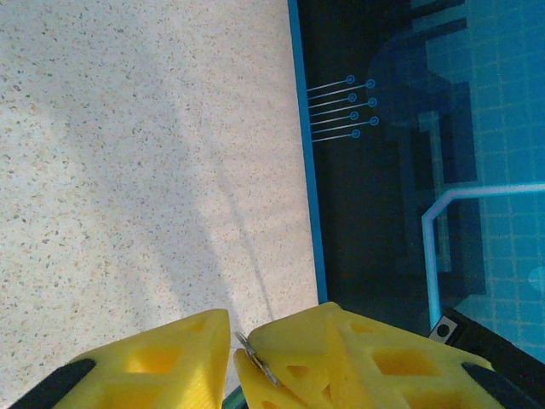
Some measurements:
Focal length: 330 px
The spot at pixel (449, 226) has a depth from the camera of 607 millimeters.
The camera is separated from the spot at pixel (307, 319) by 114 millimeters.
The estimated distance from the spot at pixel (531, 135) to the spot at pixel (331, 219) is 376 millimeters.
Along the camera's viewing axis, the spot at pixel (531, 135) is 536 millimeters out.
In camera coordinates, the spot at pixel (488, 282) has a depth of 583 millimeters.
Between the spot at pixel (512, 267) and the spot at pixel (331, 219), the lens is nearest to the spot at pixel (512, 267).
The spot at pixel (283, 60) has a depth from the camera of 615 millimeters.
The direct distance between the spot at pixel (449, 226) and the spot at pixel (488, 282) works out to 117 millimeters.
